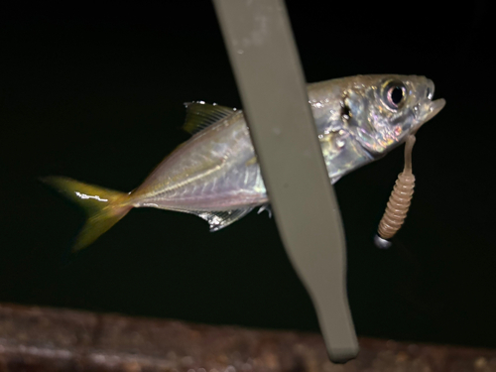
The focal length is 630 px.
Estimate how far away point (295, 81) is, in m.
0.187
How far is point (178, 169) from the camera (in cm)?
25.5
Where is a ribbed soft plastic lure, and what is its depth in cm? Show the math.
Pixel: (398, 200)
Opposite edges: (384, 247), (414, 136)
Span in the image = sqrt((414 - 384)**2 + (247 - 136)**2) = 115 px
Real span ~ 4.5 cm
Distance = focal length * real span / span in the image = 630 * 4.5 / 115 = 24.7 cm
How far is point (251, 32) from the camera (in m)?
0.183
